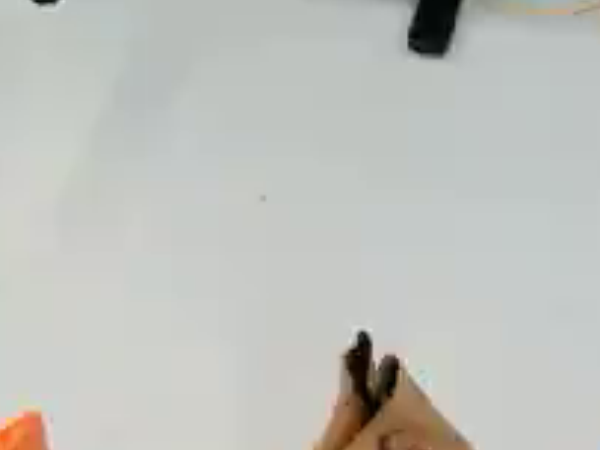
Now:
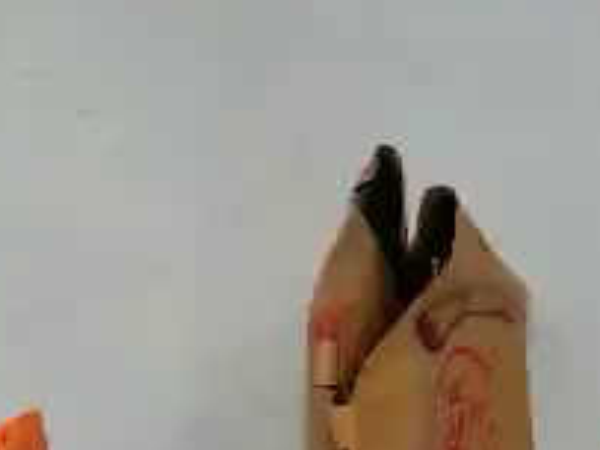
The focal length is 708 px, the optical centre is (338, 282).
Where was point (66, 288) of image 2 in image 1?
[143, 423]
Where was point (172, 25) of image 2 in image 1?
[245, 248]
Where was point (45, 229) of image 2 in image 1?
[135, 379]
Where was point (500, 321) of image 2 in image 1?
out of view
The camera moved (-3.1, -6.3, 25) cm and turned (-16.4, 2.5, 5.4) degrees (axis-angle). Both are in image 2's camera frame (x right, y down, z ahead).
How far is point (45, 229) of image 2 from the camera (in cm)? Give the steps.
Match in image 1: (135, 379)
Lens distortion: small
With the camera's turn undone = (135, 379) rotated by (16.4, -2.5, -5.4) degrees = (102, 196)
Disparity in x = 102 − 45 = 57 px
Pixels from centre = 102 − 338 = -236 px
Depth = (focal length × move right − pixels from centre × move ahead) / disparity = (708 × (-3.1) − (-236) × 25) / 57 = (-2194.8 − (-5900)) / 57 = 3705.2 / 57 = 65.0 cm
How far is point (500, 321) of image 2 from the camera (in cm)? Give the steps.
Match in image 1: out of view, so can't triangulate
Depth ≈ 51.9 cm
